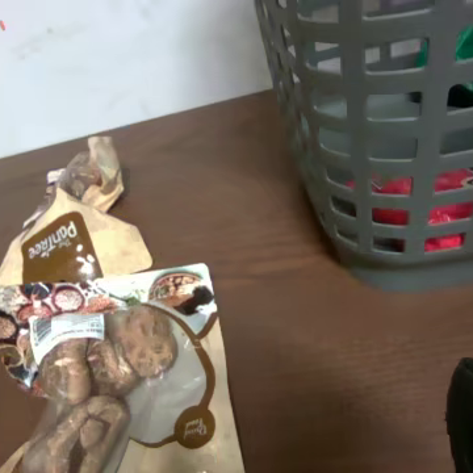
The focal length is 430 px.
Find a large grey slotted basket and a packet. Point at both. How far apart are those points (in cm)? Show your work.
Large grey slotted basket: pixel (372, 130), depth: about 19.6 cm
Packet: pixel (117, 335), depth: about 26.4 cm
Gap in the image plane: about 16.8 cm
Depth gap = 26.4 - 19.6 = 6.8 cm
Straight-line distance = sqrt(gap in the image plane^2 + depth gap^2) = sqrt(16.8^2 + 6.8^2) = 18.1 cm
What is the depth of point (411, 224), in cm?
23.5
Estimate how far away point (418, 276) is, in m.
0.280
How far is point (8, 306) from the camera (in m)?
0.278
